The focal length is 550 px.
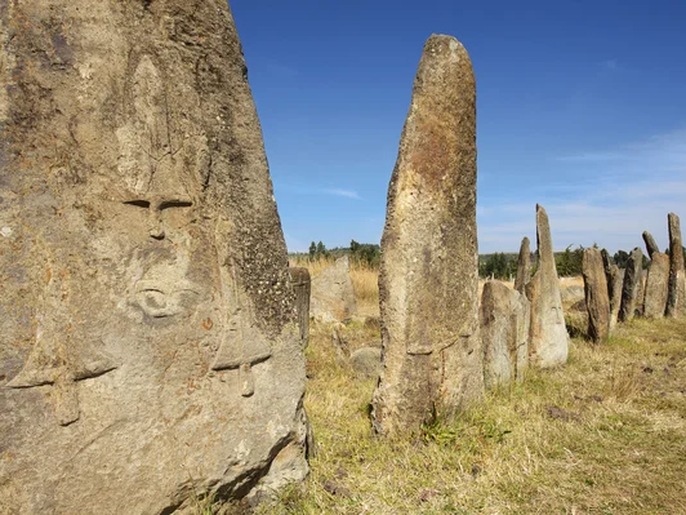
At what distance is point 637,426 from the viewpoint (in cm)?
436

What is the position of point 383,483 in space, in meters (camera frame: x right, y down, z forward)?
(0.24, 1.36, 3.33)

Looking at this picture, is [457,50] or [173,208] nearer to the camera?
[173,208]

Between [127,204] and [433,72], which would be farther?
[433,72]

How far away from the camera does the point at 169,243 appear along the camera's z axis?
2796mm

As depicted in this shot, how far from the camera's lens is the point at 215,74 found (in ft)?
9.77

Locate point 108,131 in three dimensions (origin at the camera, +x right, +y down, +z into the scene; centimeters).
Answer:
(-113, -61, 264)

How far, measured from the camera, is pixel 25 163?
243cm

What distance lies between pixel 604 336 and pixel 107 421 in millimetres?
7086

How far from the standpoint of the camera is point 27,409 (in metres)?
2.39

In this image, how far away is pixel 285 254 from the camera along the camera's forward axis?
3241 millimetres

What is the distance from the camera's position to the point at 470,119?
14.1 ft

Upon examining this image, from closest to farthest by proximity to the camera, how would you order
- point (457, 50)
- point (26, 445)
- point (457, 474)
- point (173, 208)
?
point (26, 445), point (173, 208), point (457, 474), point (457, 50)

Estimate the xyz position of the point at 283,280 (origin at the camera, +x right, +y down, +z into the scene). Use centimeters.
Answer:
(-35, 13, 319)

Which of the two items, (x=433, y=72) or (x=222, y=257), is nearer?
(x=222, y=257)

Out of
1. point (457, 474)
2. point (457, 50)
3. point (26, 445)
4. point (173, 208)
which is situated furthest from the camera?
point (457, 50)

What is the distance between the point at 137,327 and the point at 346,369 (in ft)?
12.4

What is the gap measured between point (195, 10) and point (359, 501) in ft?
9.31

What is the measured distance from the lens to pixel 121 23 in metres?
2.71

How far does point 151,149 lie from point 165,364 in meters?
1.08

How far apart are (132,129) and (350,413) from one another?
2.91 m

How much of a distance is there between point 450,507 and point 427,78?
285 centimetres

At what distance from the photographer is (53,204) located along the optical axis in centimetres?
249
